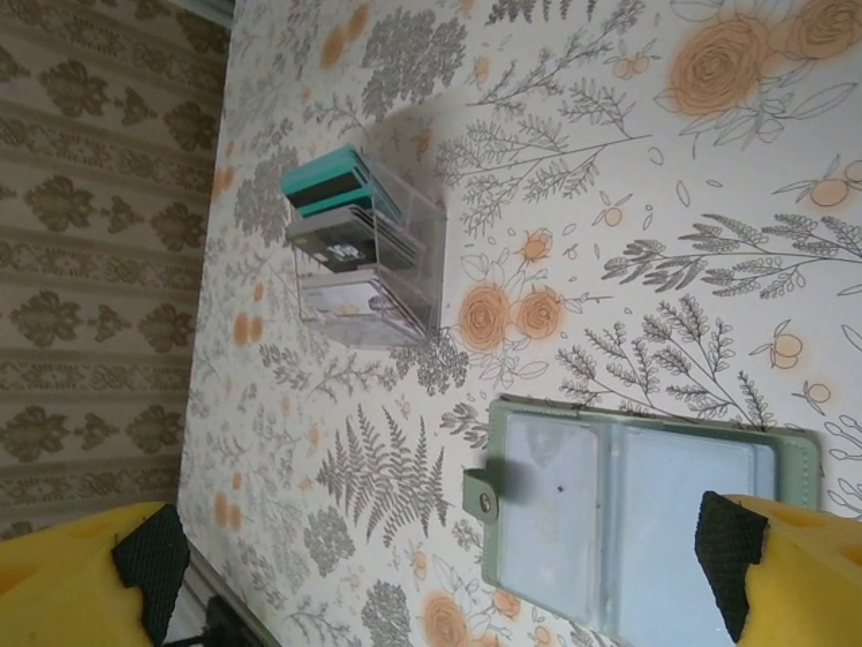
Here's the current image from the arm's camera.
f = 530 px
left or right for the credit cards @ (x=357, y=243)
a. right
b. left
Answer:
b
Determine the axial distance between the fingertips and the card holder @ (x=633, y=533).
a. 10.3 cm
b. 18.1 cm
Answer:
a
Give the along-axis distance from the fingertip plane to the credit cards @ (x=357, y=243).
a. 42.6 cm
b. 112.3 cm
c. 69.2 cm
d. 26.2 cm
Answer:
d
